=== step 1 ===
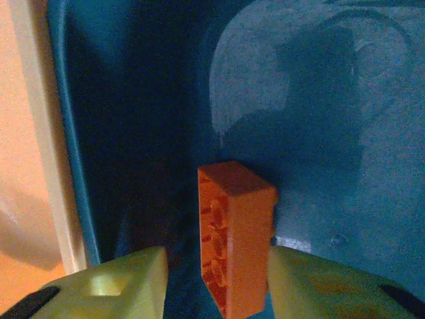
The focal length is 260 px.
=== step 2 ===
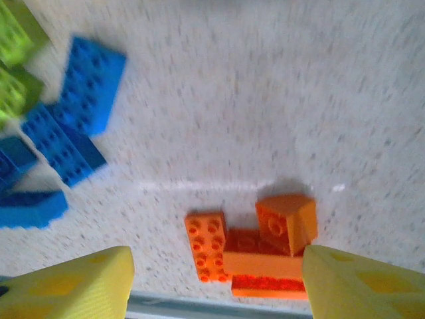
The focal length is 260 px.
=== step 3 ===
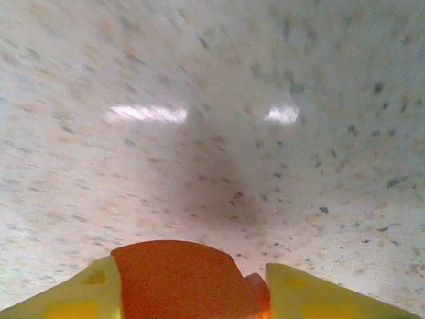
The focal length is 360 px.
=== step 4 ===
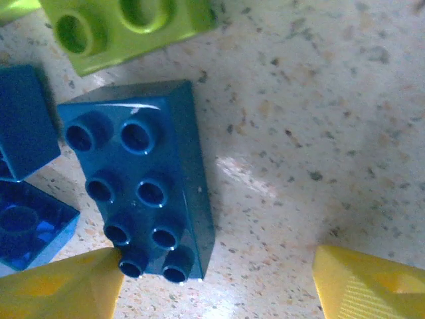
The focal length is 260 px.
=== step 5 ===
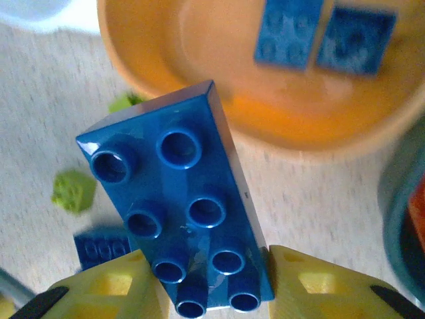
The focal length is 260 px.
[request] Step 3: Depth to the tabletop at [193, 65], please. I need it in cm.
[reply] 9.1 cm
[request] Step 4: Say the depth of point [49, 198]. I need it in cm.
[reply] 11.2 cm
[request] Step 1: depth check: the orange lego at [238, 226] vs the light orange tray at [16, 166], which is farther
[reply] the light orange tray
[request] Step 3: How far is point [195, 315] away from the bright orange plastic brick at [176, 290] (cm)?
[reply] 0.7 cm
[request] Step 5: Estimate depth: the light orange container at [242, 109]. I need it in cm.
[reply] 17.2 cm
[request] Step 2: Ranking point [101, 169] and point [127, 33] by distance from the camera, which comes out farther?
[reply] point [101, 169]
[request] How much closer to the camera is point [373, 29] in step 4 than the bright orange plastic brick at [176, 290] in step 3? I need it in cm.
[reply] 2.1 cm
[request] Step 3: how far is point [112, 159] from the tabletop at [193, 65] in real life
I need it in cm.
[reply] 4.6 cm
